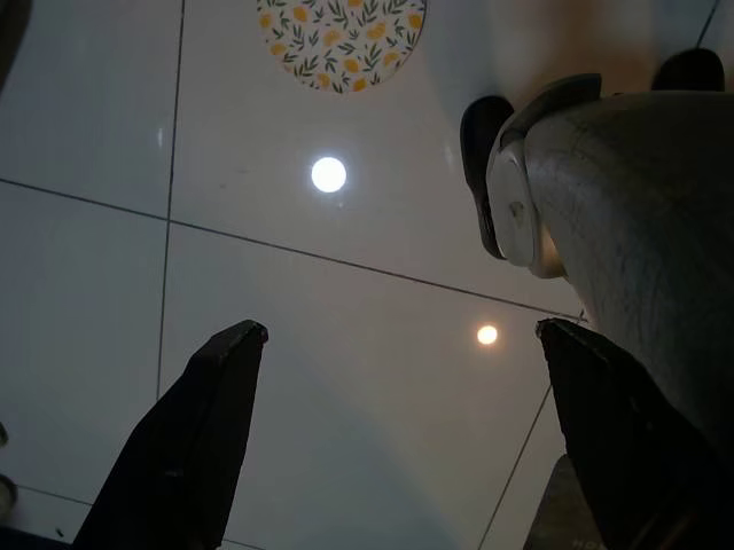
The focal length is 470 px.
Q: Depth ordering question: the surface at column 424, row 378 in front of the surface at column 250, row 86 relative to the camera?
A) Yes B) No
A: B
